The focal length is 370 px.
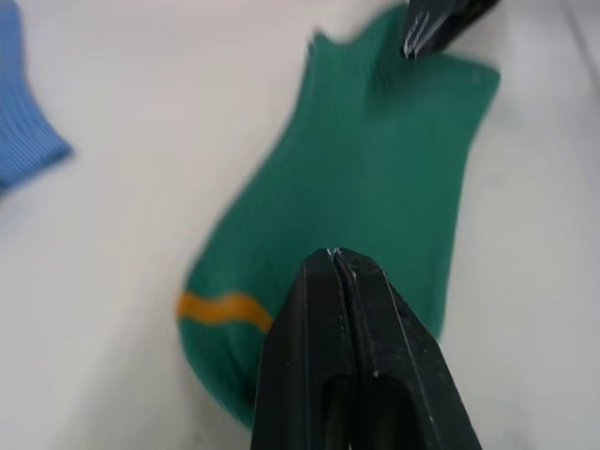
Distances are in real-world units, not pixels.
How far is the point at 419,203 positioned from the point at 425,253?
21 millimetres

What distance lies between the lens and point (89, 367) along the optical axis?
0.114 metres

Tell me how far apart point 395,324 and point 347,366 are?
0.012 meters

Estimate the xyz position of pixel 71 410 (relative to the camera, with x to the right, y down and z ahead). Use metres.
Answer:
(-0.066, 0.055, 0.108)

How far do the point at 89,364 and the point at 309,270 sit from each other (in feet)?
0.278

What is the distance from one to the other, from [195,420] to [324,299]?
0.192 ft

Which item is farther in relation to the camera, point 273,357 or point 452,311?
point 452,311

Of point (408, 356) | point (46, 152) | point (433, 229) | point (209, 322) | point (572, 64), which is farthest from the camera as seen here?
point (572, 64)

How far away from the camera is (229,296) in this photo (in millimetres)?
98

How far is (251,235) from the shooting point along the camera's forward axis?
0.365ft

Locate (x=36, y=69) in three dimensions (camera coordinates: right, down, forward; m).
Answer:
(-0.156, -0.091, 0.224)

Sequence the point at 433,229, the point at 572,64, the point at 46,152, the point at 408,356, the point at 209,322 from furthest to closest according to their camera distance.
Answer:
the point at 572,64
the point at 46,152
the point at 433,229
the point at 209,322
the point at 408,356

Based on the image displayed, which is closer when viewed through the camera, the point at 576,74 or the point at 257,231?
the point at 257,231

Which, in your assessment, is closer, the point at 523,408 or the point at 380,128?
the point at 523,408

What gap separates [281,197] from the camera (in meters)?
0.125

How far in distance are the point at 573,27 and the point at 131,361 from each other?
327 mm

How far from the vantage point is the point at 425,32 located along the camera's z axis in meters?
0.165

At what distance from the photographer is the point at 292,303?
6.9cm

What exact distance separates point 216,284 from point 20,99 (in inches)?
6.97

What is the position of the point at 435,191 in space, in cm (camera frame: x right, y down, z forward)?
(5.2, -1.1, 14.0)

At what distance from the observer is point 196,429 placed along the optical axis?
0.098 metres

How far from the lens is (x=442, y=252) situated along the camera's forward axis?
0.412 ft

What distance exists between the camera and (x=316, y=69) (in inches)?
7.40
